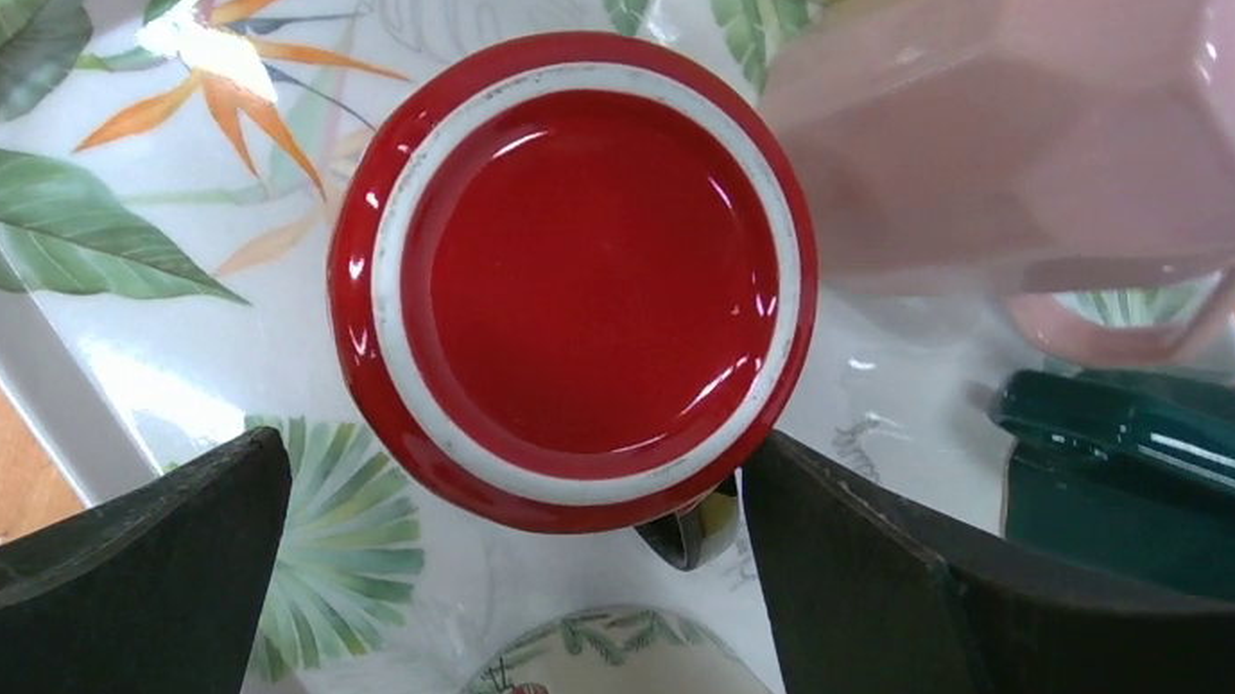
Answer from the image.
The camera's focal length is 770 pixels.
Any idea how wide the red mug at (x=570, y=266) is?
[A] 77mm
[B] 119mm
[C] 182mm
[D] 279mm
[A]
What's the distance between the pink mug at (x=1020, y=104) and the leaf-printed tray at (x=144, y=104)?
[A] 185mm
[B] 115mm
[A]
